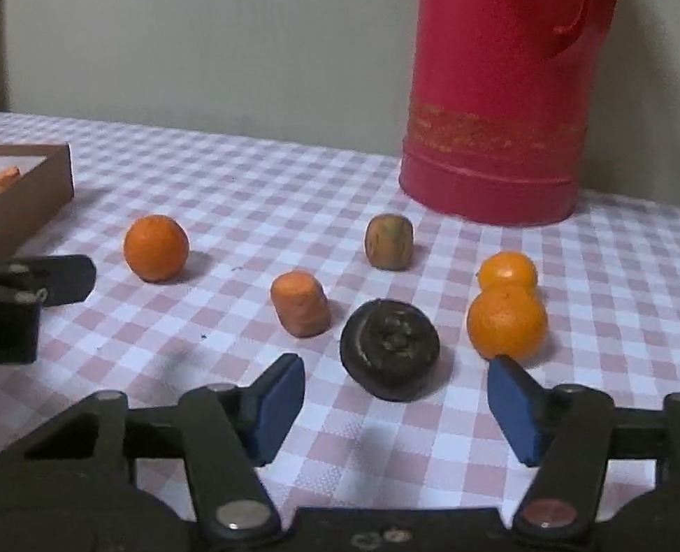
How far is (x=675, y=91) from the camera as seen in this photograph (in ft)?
1.33

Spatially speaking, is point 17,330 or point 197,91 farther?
point 197,91

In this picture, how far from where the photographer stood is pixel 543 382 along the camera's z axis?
228mm

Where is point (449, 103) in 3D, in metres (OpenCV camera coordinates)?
(0.078, -0.125, 0.357)

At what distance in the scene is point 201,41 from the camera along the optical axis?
55.3 centimetres

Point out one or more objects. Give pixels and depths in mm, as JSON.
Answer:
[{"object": "box", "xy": [27, 195], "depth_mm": 320}, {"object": "dark round fruit", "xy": [388, 350], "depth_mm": 215}]

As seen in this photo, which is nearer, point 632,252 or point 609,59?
point 632,252

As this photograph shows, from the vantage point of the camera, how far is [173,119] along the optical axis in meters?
0.61

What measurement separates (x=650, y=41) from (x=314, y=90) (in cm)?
35.4

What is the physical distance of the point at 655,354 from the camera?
0.24 metres

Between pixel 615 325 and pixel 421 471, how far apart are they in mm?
155

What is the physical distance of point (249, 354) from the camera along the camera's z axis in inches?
9.60

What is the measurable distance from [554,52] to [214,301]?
270mm

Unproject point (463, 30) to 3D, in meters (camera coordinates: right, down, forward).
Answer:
(0.083, -0.171, 0.326)

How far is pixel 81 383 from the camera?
217 mm

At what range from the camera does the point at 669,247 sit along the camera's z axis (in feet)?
1.15

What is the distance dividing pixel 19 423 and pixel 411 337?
0.585ft

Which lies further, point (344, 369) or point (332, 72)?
point (332, 72)
